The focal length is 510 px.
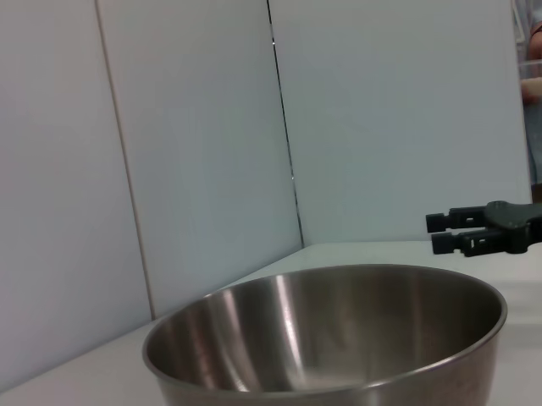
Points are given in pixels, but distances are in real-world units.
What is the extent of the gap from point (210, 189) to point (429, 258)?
0.34m

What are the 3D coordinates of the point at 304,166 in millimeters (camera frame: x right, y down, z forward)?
(73, -74, 966)

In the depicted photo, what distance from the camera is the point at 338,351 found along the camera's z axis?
419 mm

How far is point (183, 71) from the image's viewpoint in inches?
28.88

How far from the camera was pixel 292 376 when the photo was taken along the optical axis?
416 mm

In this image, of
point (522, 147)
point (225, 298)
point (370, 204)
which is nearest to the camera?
point (225, 298)

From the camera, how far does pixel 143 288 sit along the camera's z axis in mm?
662

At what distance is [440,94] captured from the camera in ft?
2.72

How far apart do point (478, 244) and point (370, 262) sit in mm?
319

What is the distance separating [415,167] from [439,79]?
0.14m

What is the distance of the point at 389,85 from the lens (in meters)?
0.86

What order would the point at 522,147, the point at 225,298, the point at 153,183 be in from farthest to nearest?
the point at 522,147, the point at 153,183, the point at 225,298

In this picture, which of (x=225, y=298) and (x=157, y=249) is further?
(x=157, y=249)

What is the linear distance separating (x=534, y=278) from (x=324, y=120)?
45.4cm

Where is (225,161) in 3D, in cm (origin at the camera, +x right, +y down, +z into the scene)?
(-6.2, -6.8, 80.7)

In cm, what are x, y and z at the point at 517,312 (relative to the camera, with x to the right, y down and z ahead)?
(24.6, 10.5, 50.9)

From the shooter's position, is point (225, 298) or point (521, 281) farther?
point (521, 281)

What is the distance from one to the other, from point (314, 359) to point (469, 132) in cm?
54.7

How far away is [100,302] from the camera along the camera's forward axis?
60.9cm

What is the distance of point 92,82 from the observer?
605 millimetres

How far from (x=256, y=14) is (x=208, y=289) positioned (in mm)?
474

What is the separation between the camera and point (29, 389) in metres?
0.51
